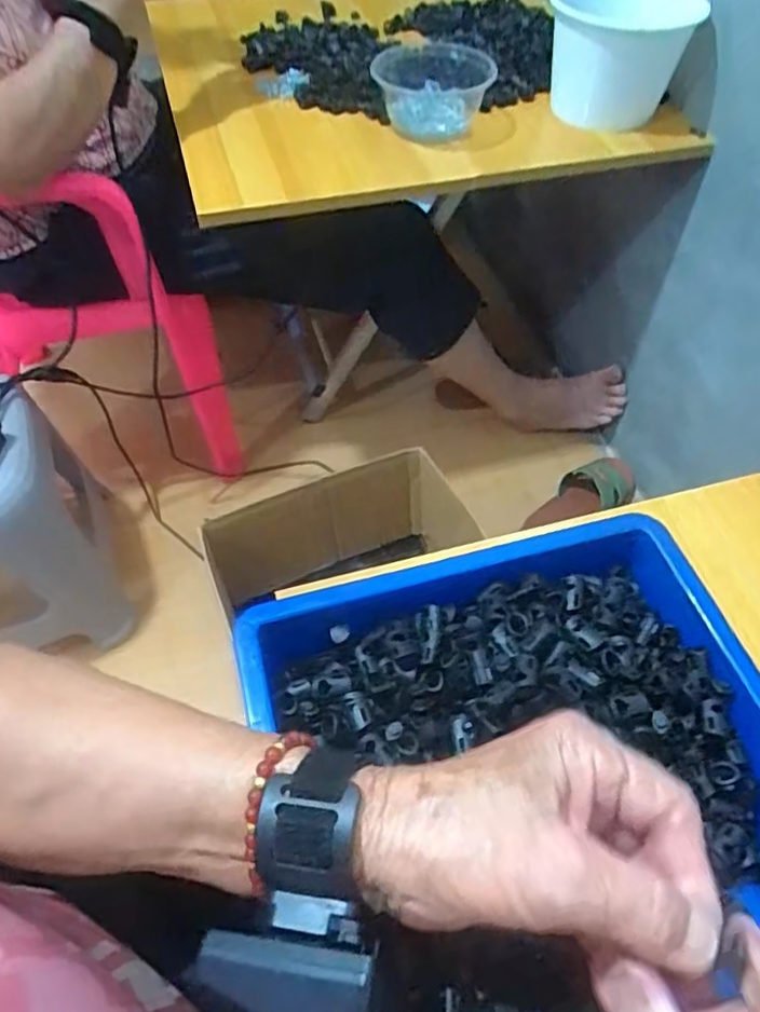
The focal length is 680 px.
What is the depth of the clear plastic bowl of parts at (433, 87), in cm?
78.0
